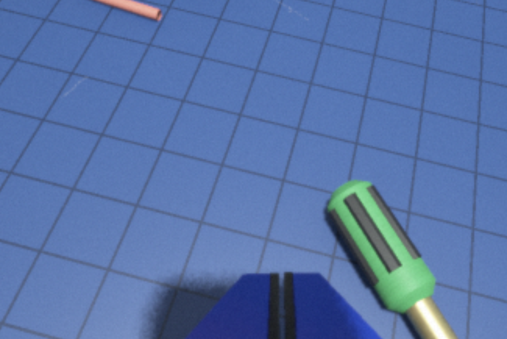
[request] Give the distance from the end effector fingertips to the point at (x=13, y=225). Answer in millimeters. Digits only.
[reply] 97
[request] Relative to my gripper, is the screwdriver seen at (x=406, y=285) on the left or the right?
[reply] right
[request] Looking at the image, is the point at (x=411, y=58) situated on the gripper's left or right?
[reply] right
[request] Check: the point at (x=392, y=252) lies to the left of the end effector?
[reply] no
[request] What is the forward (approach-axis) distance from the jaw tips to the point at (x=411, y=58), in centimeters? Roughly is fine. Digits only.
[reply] 11
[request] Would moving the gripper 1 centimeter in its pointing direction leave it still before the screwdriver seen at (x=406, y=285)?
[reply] yes
